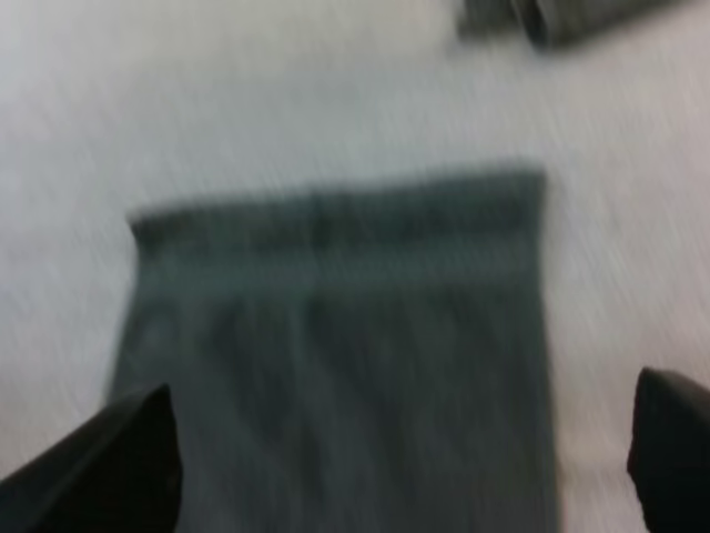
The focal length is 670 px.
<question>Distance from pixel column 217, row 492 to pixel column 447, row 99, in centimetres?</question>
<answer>About 27.8 centimetres</answer>
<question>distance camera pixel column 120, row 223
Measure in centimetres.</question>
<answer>About 50.2 centimetres</answer>
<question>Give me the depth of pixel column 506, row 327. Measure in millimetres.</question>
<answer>About 366 millimetres</answer>
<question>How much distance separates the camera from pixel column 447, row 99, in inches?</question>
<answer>About 16.9 inches</answer>
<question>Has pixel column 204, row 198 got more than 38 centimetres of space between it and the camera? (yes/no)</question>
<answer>Yes</answer>
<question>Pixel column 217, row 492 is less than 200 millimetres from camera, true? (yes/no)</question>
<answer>No</answer>
